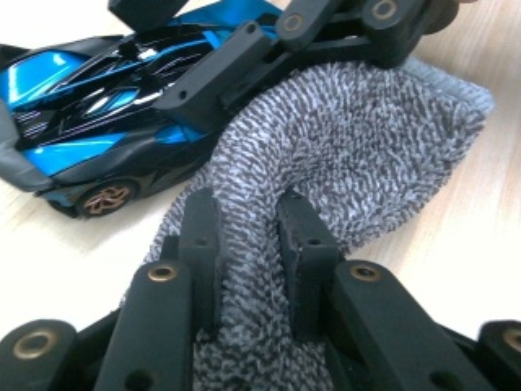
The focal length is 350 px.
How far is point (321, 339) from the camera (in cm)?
7.3
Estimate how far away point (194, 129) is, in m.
0.117
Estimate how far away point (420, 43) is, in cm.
19.5
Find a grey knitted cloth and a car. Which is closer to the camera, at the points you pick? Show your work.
Grey knitted cloth: pixel (360, 132), depth ≈ 8.8 cm
Car: pixel (72, 136), depth ≈ 11.9 cm
Depths: 8.8 < 11.9
Closer to the camera: grey knitted cloth
